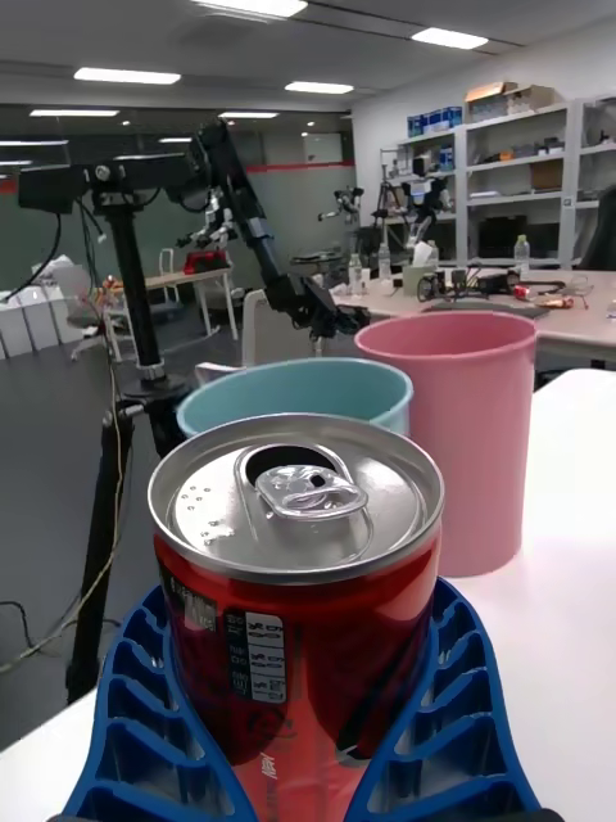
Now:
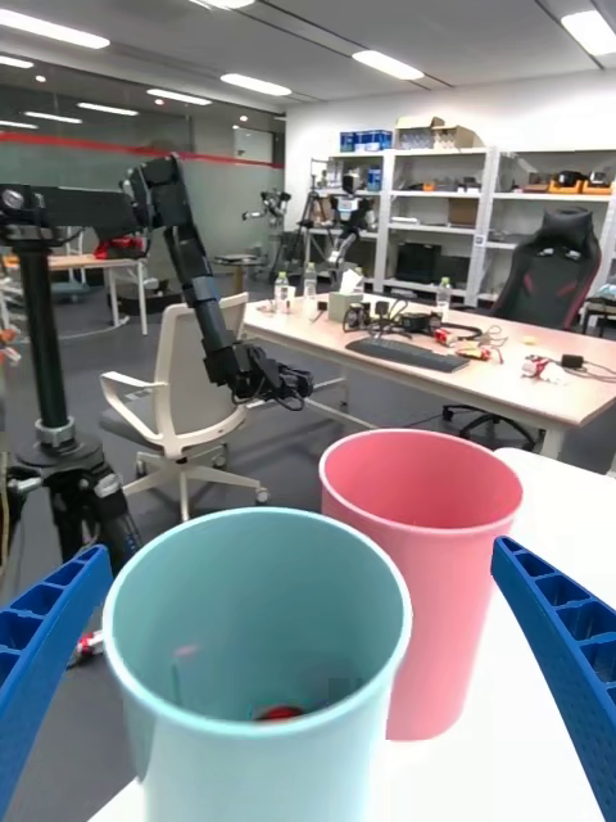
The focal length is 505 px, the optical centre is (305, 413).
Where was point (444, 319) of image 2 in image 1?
[523, 276]
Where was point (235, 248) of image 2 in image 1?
[313, 249]
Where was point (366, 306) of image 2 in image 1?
[440, 275]
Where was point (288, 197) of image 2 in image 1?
[361, 191]
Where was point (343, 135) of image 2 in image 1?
[410, 120]
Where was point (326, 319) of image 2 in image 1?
[402, 294]
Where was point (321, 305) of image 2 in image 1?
[396, 282]
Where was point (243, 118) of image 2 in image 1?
[310, 124]
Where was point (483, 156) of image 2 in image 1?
[563, 112]
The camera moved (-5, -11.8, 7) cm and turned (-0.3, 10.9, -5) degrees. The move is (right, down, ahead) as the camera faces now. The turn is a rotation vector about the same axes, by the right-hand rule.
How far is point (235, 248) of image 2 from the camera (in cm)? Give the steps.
Same point in image 1: (313, 249)
Lens distortion: small
With the camera's turn undone = (313, 249) rotated by (0.3, -10.9, 5) degrees = (231, 241)
Disparity in y = 241 - 248 = -7 px, too small to triangulate
Depth ≈ 780.8 cm
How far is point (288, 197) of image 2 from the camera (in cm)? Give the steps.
Same point in image 1: (361, 191)
Lens distortion: small
With the camera's turn undone = (361, 191) rotated by (0.3, -10.9, 5) degrees = (284, 191)
Disparity in y = 191 - 197 = -6 px, too small to triangulate
Depth ≈ 748.8 cm
